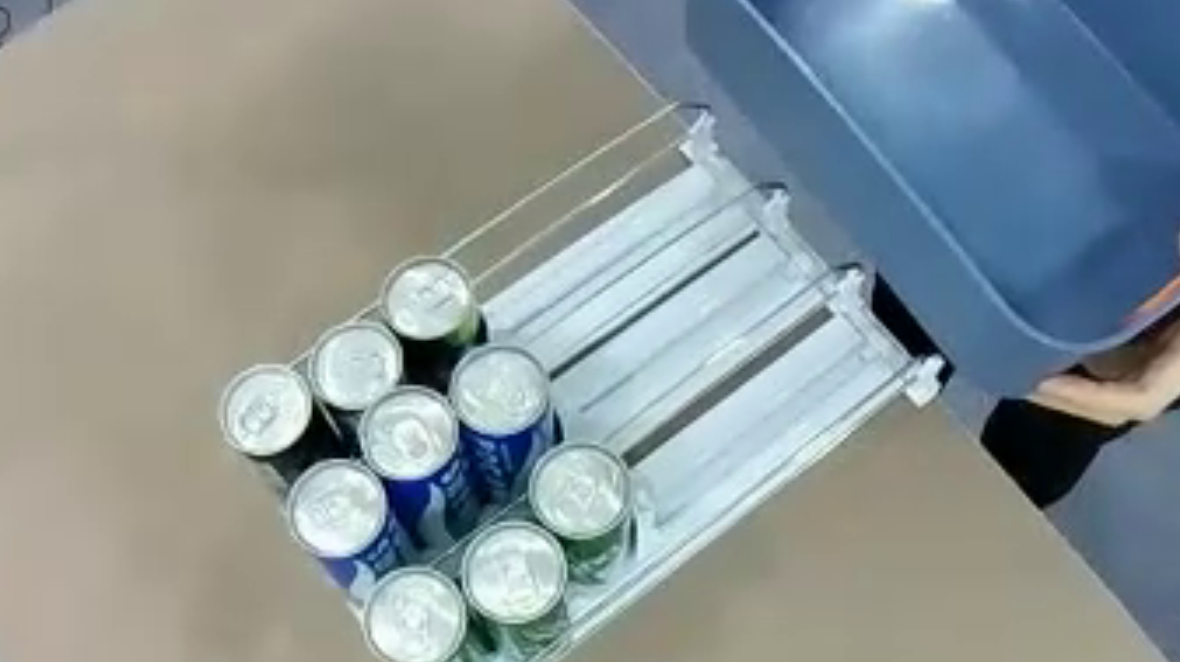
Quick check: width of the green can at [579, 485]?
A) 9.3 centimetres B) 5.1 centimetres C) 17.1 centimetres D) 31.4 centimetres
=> B) 5.1 centimetres
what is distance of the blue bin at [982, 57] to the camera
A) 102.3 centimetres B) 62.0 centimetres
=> B) 62.0 centimetres
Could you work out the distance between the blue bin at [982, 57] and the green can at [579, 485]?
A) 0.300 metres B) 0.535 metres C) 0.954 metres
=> A) 0.300 metres
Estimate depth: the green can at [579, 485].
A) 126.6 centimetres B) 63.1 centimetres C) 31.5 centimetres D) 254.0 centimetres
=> B) 63.1 centimetres
